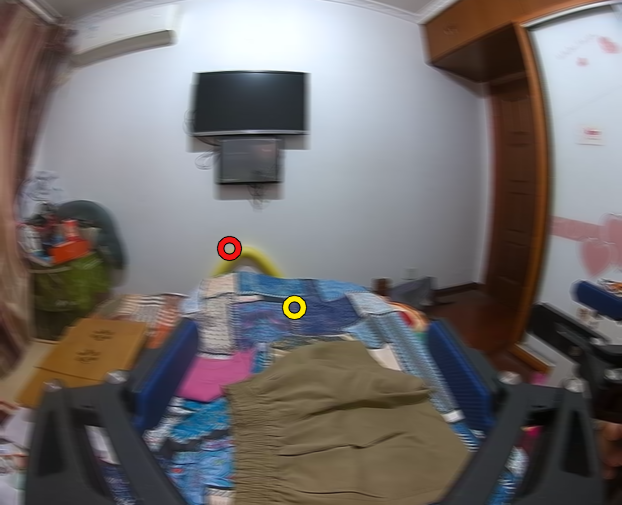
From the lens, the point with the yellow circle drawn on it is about 3.0 ft away.
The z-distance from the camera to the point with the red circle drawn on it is 5.5 ft.
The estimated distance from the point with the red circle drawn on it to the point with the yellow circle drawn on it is 3.0 ft.
